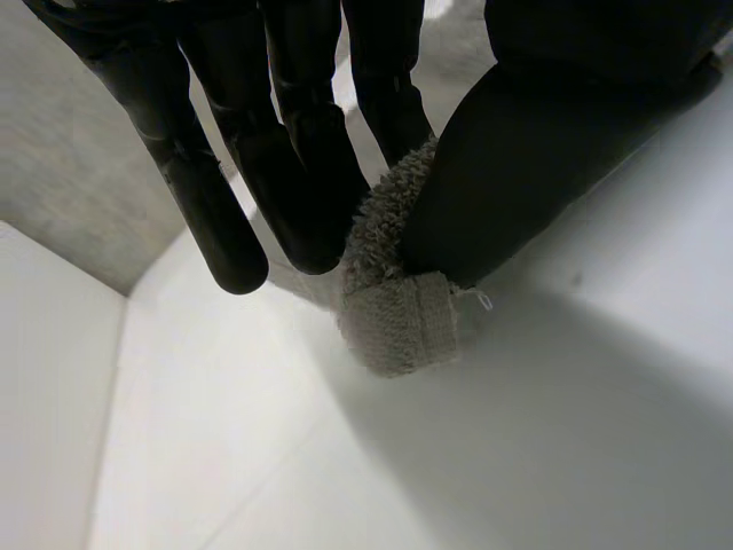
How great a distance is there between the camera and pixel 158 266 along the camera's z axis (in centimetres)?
64.1

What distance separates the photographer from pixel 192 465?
0.266 meters

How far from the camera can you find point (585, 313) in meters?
0.155

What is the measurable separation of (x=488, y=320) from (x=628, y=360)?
5.4 cm

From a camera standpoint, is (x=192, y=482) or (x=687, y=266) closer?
(x=687, y=266)

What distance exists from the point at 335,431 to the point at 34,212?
0.600 m

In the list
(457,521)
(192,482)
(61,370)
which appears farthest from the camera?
(61,370)

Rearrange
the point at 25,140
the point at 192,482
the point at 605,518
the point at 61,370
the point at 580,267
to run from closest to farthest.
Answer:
the point at 605,518
the point at 580,267
the point at 192,482
the point at 61,370
the point at 25,140

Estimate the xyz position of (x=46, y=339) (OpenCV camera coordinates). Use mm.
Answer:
(-325, 62, 451)

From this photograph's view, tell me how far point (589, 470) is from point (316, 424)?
12.3cm

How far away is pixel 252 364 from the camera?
0.941ft

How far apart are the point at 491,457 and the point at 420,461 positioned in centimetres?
2.8

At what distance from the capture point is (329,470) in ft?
0.623

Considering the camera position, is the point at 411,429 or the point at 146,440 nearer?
the point at 411,429

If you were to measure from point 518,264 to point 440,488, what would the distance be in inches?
3.68

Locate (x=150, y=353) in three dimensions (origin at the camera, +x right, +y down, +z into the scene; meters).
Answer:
(-0.214, 0.074, 0.441)

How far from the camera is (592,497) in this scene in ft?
0.402

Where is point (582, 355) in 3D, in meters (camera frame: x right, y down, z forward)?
(0.071, 0.025, 0.147)

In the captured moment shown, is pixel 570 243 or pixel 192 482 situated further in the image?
pixel 192 482

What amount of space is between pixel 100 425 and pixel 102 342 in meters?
0.143

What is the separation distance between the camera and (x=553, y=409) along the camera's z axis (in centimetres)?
14.3

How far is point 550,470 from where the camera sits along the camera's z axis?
13.3 cm

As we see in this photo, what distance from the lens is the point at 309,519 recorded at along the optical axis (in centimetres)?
18.1
